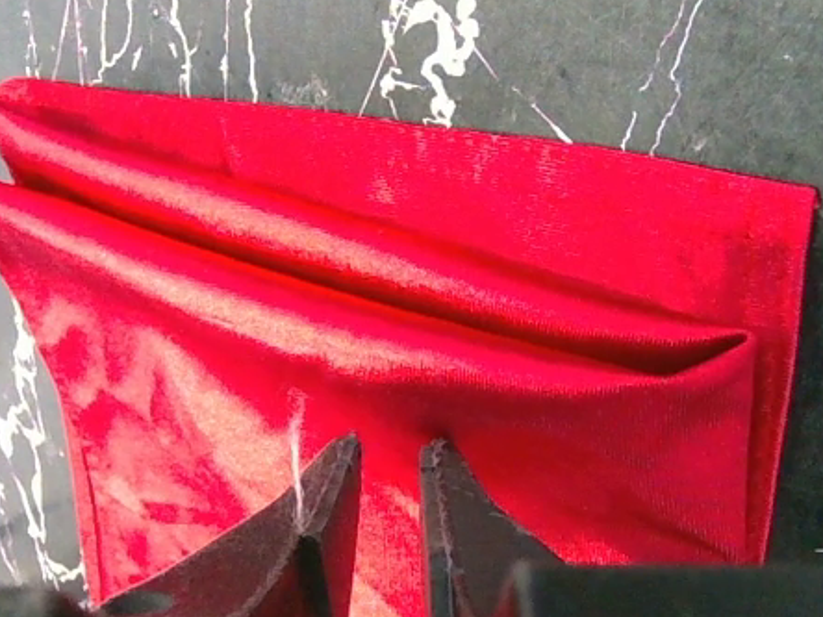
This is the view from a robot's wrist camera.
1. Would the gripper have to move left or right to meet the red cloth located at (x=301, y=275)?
Left.
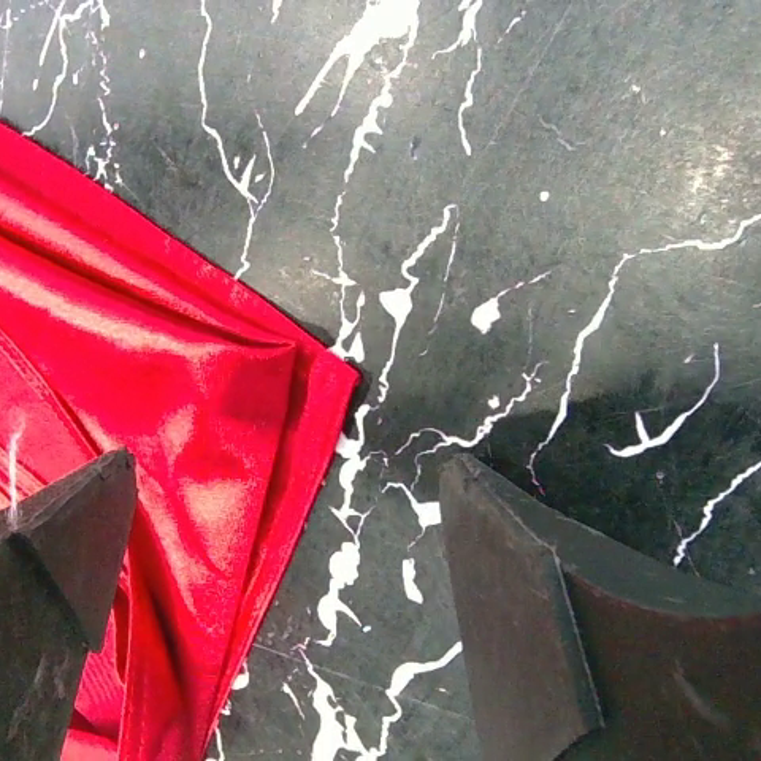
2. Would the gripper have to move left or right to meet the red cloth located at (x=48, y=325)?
Left.
